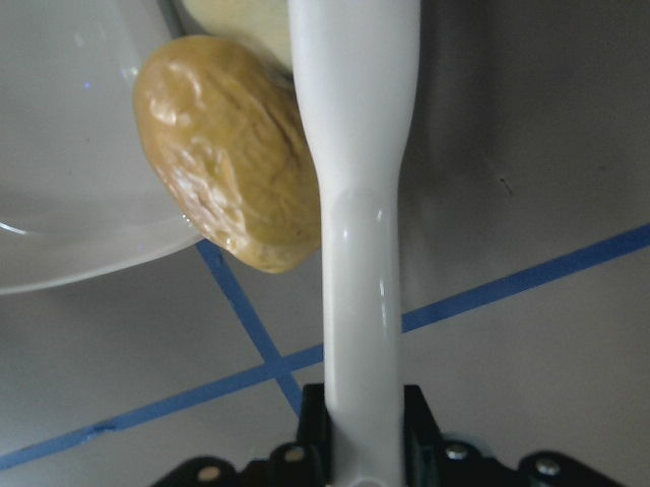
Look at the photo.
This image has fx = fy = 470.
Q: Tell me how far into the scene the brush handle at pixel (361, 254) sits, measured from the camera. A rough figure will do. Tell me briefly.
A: The depth of the brush handle at pixel (361, 254) is 13 cm.
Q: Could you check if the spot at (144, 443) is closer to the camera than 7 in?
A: no
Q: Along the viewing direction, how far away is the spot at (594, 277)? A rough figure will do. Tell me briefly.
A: The camera is separated from the spot at (594, 277) by 21 cm.
